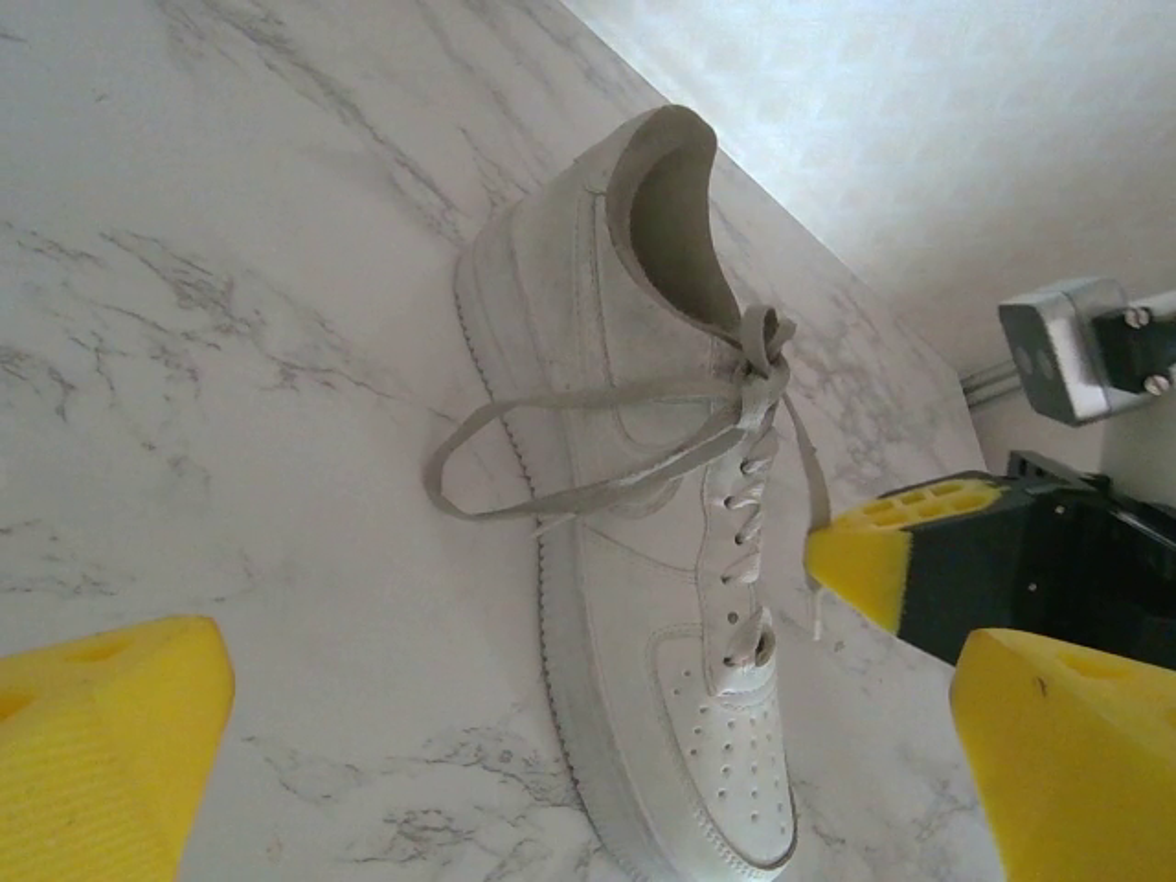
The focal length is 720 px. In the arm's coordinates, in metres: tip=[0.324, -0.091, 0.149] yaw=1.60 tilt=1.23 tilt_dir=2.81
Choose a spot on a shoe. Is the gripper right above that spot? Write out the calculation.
Shoe: pixel (634, 386)
Spot straight below the gripper: (208, 763)
Offset right in the picture ~ 0.081 m
Offset up in the picture ~ 0.121 m
Picture right, in the arm's axes = (cos(yaw), sin(yaw)) = (cos(1.60), sin(1.60)) = (-0.029, 1.000)
Picture up, in the arm's axes = (-sin(yaw), cos(yaw)) = (-1.000, -0.029)
Move = offset right * picture right + offset up * picture up = 0.081 * (-0.029, 1.000) + 0.121 * (-1.000, -0.029) = (-0.123, 0.077) m
Goal = tip + move = (0.324, -0.091) + (-0.123, 0.077) = (0.201, -0.014) m
Distance to move = sqrt((-0.123)**2 + 0.077**2) = 0.145 m
Lined up (within 0.02 m)? 0.145 >= 0.02, so no
